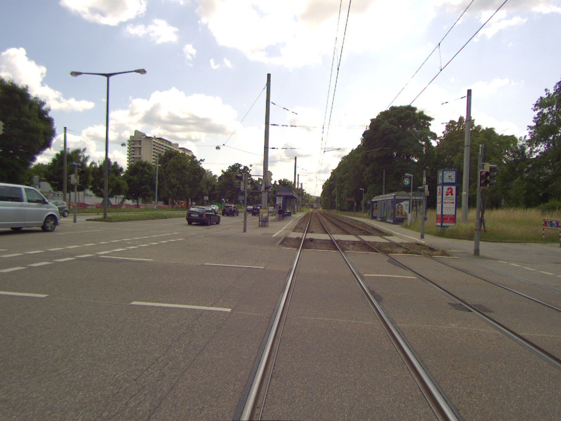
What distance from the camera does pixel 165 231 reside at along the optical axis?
16511 millimetres

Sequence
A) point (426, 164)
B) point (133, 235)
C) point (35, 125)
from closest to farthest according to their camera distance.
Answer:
1. point (133, 235)
2. point (35, 125)
3. point (426, 164)

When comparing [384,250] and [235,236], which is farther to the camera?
[235,236]

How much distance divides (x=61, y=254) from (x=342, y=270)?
6961mm

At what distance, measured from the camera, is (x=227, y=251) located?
10.5 meters

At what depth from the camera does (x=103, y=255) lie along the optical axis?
338 inches

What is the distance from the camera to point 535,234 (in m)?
17.1

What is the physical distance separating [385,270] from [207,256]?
459 cm

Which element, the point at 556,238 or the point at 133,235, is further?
the point at 556,238

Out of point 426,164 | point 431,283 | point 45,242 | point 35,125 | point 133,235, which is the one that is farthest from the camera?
point 426,164

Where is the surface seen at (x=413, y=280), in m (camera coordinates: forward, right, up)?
(7.23, 2.73, -1.40)

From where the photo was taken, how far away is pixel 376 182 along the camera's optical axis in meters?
62.6

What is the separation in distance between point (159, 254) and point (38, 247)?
3.49 meters

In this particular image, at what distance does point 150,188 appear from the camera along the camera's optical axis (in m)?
72.8

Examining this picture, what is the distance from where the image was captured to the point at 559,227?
17044 mm

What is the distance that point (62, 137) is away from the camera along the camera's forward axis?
3994cm

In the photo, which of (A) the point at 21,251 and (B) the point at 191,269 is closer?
(B) the point at 191,269

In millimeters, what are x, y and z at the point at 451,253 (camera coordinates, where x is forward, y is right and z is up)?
(12074, 5833, -1431)

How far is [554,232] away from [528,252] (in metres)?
3.20

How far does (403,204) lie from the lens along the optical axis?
32.6 metres

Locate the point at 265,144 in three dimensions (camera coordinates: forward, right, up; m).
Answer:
(25.18, -1.14, 4.64)

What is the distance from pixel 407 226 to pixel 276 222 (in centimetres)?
1003

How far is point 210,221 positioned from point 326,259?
20061 mm
